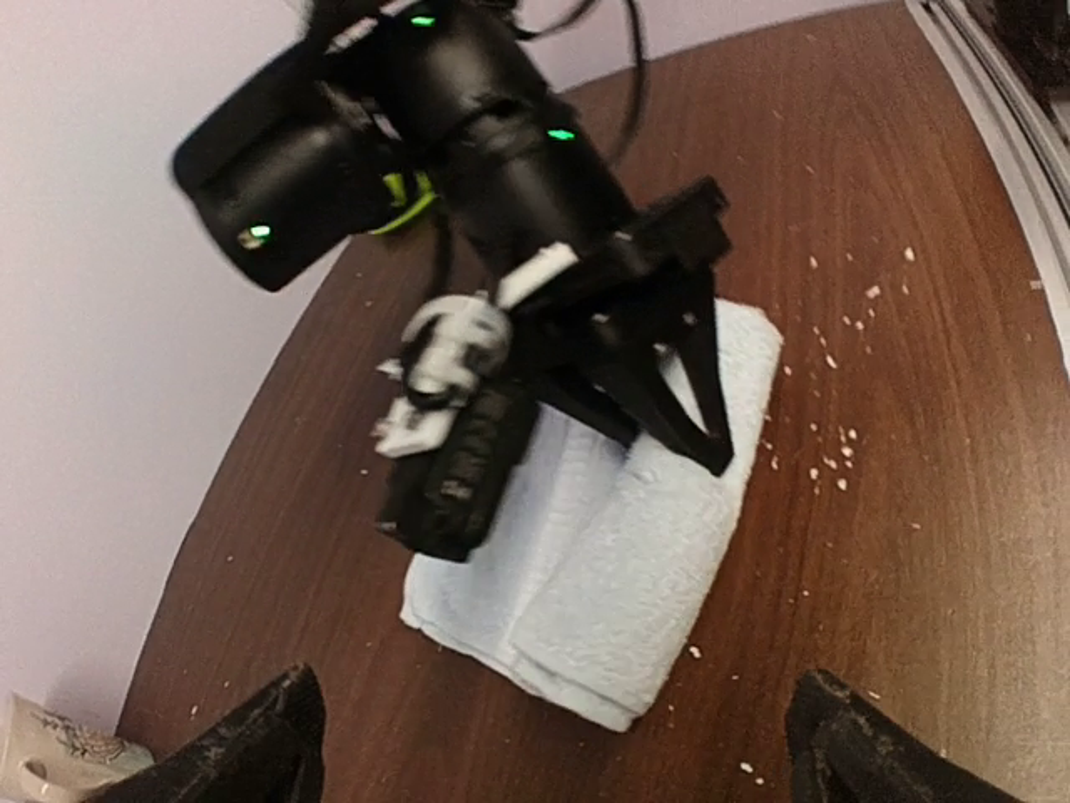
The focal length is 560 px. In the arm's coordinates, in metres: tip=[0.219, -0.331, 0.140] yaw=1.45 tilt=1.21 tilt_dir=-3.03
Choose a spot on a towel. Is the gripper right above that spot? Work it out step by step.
Towel: at (577, 603)
Going straight down, the gripper lands at: (729, 757)
Gap right in the image: about -0.036 m
Gap up in the image: about 0.055 m
Image right, in the arm's axes = (cos(yaw), sin(yaw)) = (cos(1.45), sin(1.45)) = (0.121, 0.993)
Image up, in the arm's axes = (-sin(yaw), cos(yaw)) = (-0.993, 0.121)
Move = gap right * image right + gap up * image up = -0.036 * (0.121, 0.993) + 0.055 * (-0.993, 0.121) = (-0.059, -0.029) m
New position = tip + move = (0.219, -0.331) + (-0.059, -0.029) = (0.160, -0.360) m
Length of the move = sqrt((-0.059)^2 + (-0.029)^2) = 0.066 m
Lined up (within 0.02 m)? 0.066 >= 0.02, so no
